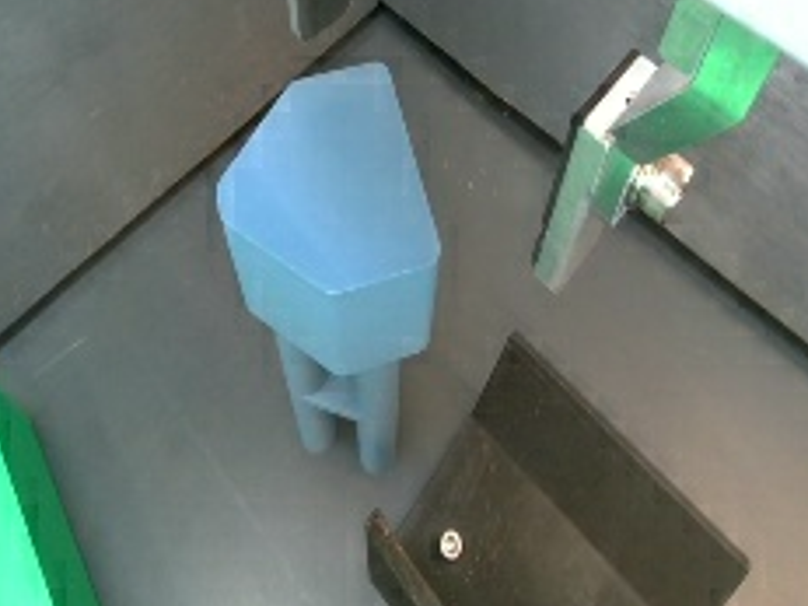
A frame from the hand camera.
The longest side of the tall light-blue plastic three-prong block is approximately 14.4 centimetres.
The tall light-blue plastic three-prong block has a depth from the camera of 15.8 centimetres.
